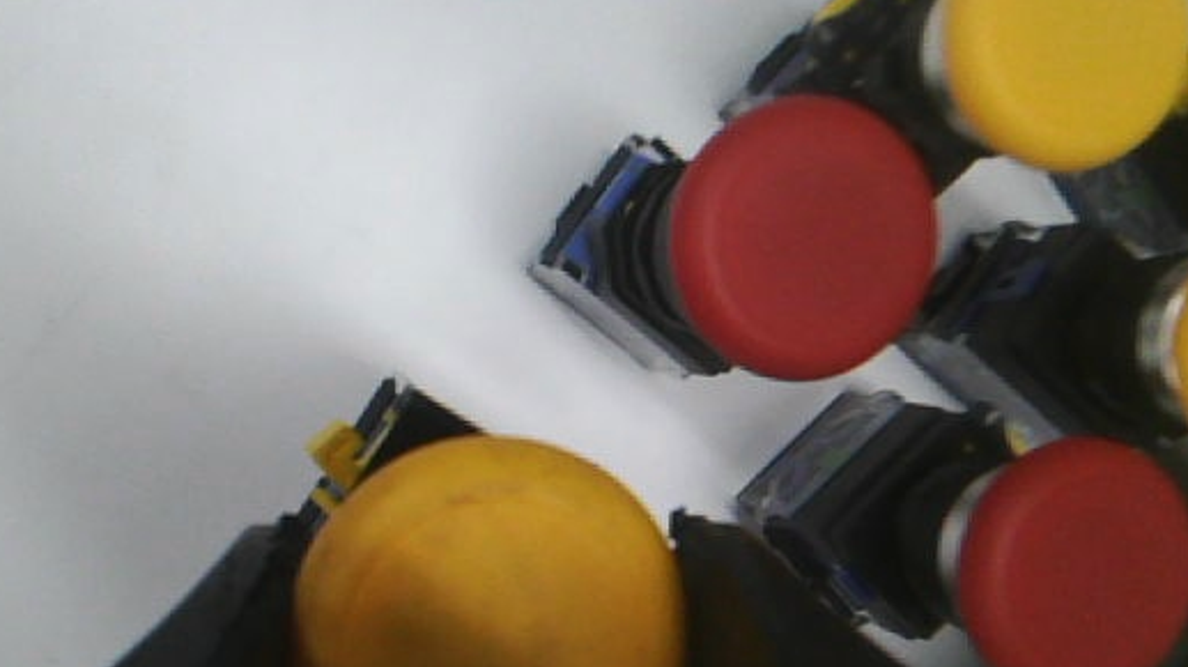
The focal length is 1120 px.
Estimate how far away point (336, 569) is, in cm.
11.0
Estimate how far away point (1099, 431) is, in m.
0.208
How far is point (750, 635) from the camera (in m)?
0.099
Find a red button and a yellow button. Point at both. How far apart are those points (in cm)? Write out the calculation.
Red button: pixel (800, 210), depth ≈ 15.1 cm
Yellow button: pixel (1067, 12), depth ≈ 15.8 cm
Gap across the image ≈ 4.8 cm
Depth gap = 15.8 - 15.1 = 0.7 cm
Distance = √(gap across the image² + depth gap²) = √(4.8² + 0.7²) = 4.9 cm
